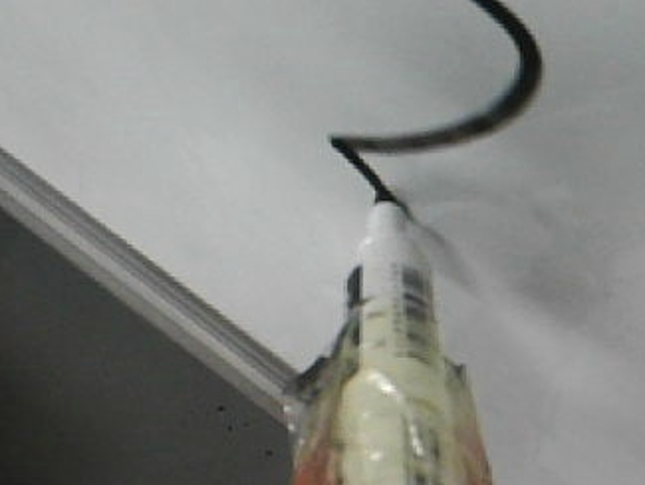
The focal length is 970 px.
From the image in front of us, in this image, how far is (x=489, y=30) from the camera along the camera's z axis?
0.144 metres

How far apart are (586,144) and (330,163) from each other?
0.055 m

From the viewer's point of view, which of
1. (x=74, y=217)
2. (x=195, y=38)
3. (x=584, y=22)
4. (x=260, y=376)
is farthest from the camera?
(x=74, y=217)

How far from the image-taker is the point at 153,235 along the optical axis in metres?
0.241

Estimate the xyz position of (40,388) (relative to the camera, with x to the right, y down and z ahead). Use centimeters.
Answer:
(-32.8, 17.2, 116.4)

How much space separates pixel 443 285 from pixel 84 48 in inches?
3.68

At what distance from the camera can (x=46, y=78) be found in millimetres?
233

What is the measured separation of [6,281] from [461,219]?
3.690 ft

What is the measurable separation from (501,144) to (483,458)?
0.053 meters

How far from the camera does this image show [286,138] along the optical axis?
0.186 metres

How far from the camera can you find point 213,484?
108.4cm

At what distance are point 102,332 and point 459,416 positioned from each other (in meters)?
1.081

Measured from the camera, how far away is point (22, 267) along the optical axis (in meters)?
1.218

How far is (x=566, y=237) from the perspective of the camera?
155 millimetres

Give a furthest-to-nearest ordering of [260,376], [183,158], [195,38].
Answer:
[260,376], [183,158], [195,38]

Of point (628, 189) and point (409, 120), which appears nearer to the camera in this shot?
point (628, 189)

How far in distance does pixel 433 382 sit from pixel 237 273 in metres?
0.102

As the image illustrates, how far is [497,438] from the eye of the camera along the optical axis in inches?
7.66

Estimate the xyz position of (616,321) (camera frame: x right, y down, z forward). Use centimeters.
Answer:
(4.9, 1.3, 15.8)

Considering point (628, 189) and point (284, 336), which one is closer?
point (628, 189)

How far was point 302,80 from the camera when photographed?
0.174 meters

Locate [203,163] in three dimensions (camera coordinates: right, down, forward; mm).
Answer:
(-25, -16, 208)
